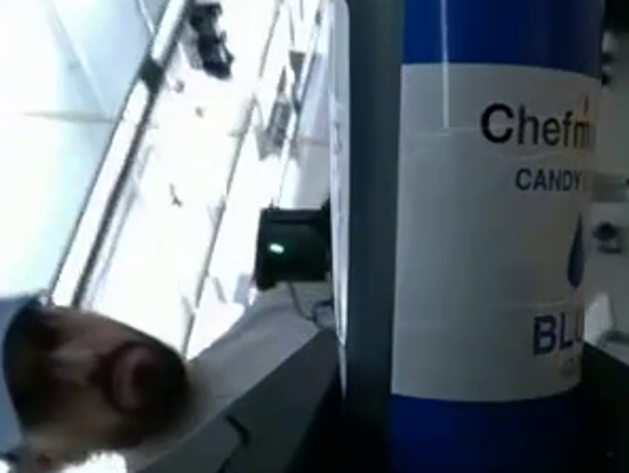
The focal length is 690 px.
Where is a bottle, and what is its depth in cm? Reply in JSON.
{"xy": [471, 174], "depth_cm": 7.9}
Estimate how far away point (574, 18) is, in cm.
8.1
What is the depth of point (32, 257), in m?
3.269
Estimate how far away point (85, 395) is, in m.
0.677
